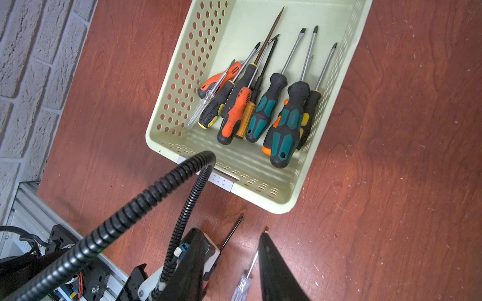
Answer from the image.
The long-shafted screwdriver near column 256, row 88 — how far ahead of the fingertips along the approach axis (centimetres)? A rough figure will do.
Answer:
around 22 centimetres
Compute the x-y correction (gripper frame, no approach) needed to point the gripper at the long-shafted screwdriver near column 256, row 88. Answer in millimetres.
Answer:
right: 32 millimetres / up: 48 millimetres
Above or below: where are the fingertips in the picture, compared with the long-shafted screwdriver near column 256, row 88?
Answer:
below
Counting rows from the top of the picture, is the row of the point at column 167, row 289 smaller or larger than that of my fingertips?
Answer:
larger
